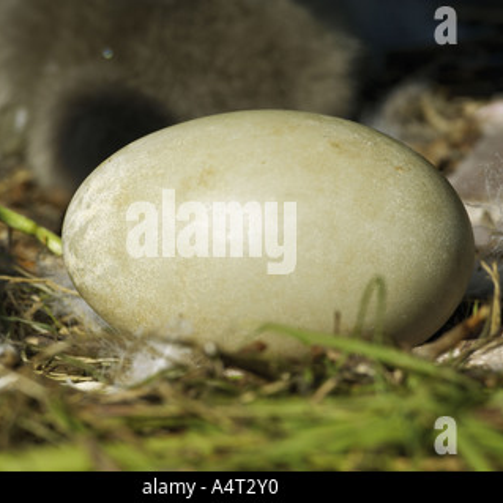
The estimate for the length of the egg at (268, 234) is 4.3 inches.
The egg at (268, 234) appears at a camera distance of 12.4 inches.
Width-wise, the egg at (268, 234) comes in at 2.6 inches.
